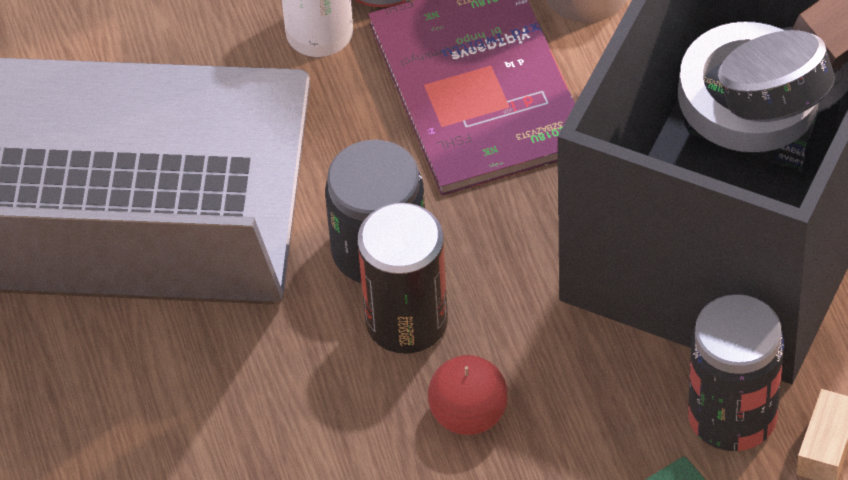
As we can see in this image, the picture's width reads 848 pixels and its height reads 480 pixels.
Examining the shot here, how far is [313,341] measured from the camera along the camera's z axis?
8.922ft

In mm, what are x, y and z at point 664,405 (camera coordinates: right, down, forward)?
(189, 130, 2672)

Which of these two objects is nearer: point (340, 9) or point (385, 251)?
point (385, 251)

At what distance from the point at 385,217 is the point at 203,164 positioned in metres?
0.234

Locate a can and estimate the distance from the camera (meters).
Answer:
[403, 278], 2.617 meters

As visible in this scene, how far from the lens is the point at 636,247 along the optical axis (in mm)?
2623

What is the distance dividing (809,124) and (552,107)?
10.39 inches

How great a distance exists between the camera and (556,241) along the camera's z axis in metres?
2.766

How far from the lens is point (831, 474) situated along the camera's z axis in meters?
2.613

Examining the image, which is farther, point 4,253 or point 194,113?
point 194,113

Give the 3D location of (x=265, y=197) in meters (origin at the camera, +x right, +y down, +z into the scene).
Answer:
(-0.130, -0.035, 2.788)

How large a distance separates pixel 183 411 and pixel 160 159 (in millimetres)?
241

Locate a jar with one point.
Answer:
(735,372)

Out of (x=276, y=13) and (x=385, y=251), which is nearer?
(x=385, y=251)

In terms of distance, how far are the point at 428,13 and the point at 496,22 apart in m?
0.059

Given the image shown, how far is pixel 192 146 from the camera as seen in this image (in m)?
2.821

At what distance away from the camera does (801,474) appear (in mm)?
2628

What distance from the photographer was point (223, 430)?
8.775 feet

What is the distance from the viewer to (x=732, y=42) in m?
2.672
